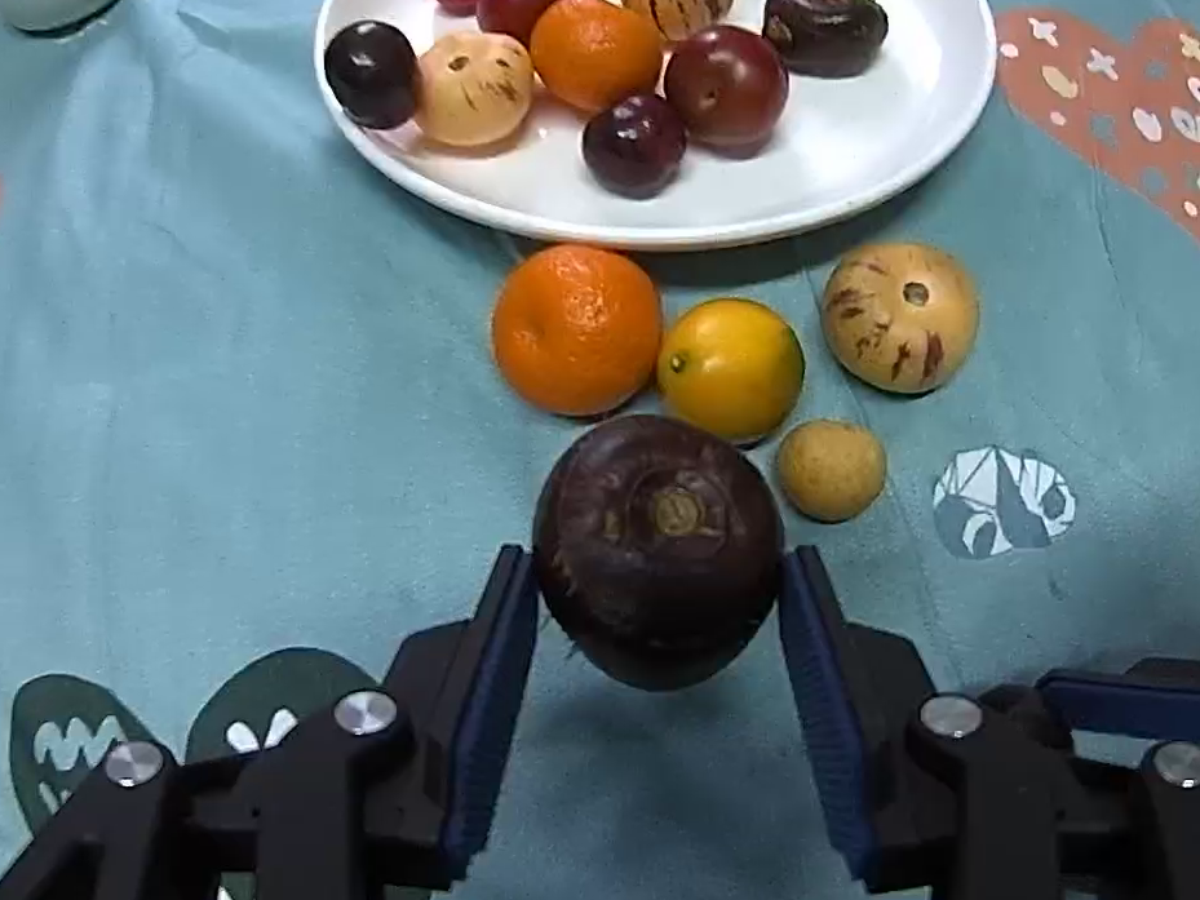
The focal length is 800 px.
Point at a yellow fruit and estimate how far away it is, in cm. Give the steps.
Position in the image: (730, 371)
Endpoints: (664, 334), (799, 399)
Size in pixels = √((799 - 664)² + (399 - 334)²) = 150 px
Real size ≈ 3.8 cm
Depth = focal length · real size / size in pixels = 800 · 3.8 / 150 = 20.3 cm
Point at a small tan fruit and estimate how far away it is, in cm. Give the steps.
Position in the image: (831, 468)
Endpoints: (830, 419), (830, 523)
Size in pixels = 523 - 419 = 104 px
Real size ≈ 2.7 cm
Depth = focal length · real size / size in pixels = 800 · 2.7 / 104 = 20.8 cm
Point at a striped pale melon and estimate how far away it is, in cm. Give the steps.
Position in the image: (902, 315)
Endpoints: (889, 394), (908, 243)
Size in pixels = √((908 - 889)² + (394 - 243)²) = 152 px
Real size ≈ 4.3 cm
Depth = focal length · real size / size in pixels = 800 · 4.3 / 152 = 22.6 cm
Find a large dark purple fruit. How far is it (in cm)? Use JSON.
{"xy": [656, 545], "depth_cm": 11.5}
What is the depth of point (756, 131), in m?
0.243
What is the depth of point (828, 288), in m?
0.218
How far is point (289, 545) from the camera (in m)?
0.200
